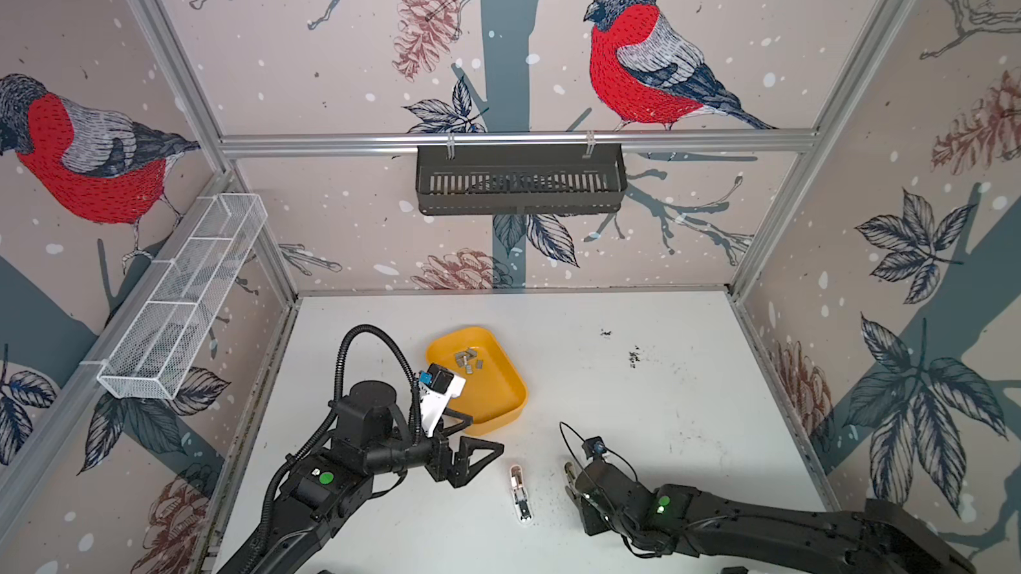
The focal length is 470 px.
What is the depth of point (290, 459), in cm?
56.5
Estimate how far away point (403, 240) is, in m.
1.162
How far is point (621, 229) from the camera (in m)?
1.147
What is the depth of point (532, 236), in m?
1.162
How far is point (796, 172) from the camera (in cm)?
99.4
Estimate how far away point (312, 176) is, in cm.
103.1
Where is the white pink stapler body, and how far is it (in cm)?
(521, 498), 86.7 cm
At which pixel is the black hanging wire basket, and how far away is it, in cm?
(588, 179), 95.3 cm
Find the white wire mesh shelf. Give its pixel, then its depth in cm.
(147, 363), 70.7 cm
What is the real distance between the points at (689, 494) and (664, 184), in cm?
70.5
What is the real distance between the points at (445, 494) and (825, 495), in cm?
76.0
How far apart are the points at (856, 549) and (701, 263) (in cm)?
88.8
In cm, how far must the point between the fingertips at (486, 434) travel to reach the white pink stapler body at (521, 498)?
23.1
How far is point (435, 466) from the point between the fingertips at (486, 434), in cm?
10.6
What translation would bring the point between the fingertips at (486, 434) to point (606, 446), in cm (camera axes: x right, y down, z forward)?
19.8, 3.7, 7.5
